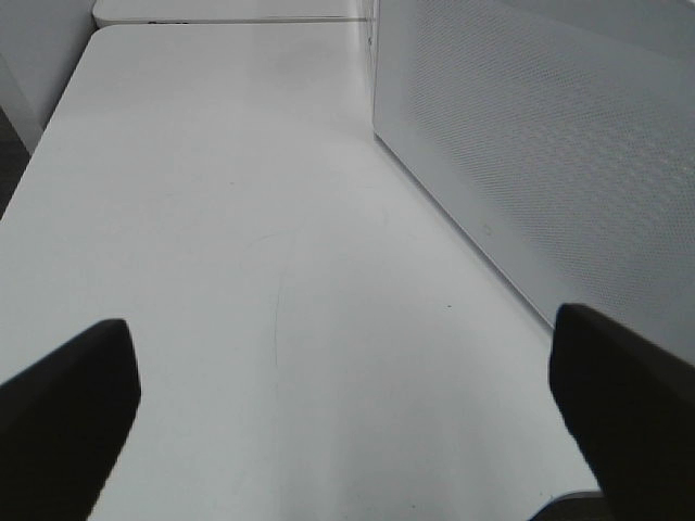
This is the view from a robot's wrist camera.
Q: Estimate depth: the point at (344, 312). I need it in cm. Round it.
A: Estimated at 42 cm.
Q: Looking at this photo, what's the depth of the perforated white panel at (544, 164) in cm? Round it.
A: Somewhere near 34 cm.
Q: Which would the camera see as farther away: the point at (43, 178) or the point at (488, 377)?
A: The point at (43, 178) is farther.
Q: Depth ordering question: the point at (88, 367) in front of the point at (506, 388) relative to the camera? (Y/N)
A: Y.
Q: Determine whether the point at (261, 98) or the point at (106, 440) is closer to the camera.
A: Looks like the point at (106, 440).
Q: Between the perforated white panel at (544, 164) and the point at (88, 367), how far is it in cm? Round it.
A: Roughly 31 cm.
